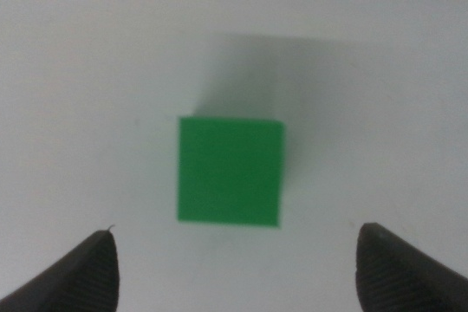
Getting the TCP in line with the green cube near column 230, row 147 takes 0.0 inches left and 0.4 inches up.
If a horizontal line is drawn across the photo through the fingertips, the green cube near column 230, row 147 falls above it.
